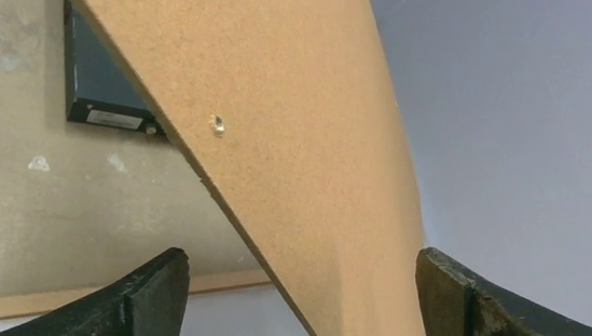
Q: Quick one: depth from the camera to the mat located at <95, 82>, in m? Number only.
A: 0.455
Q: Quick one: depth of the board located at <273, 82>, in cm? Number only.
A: 14.7
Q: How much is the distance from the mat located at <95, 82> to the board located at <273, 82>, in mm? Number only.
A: 362
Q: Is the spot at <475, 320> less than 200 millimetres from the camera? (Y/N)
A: Y.
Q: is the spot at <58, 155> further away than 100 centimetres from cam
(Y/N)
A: N.
